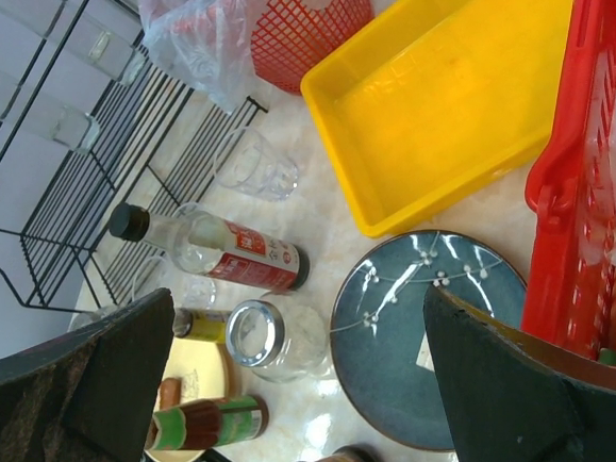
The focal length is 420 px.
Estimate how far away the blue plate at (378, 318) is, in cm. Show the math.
True size ≈ 21.0 cm
Edge pixels: (368, 421), (467, 237)
Apparent size = sqrt((467 - 368)^2 + (421 - 237)^2) = 209 px
Depth = focal length * true size / apparent size = 420 * 21.0 / 209 = 42.2 cm
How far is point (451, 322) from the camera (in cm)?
12.1
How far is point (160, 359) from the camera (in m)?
0.133
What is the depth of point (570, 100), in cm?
18.5
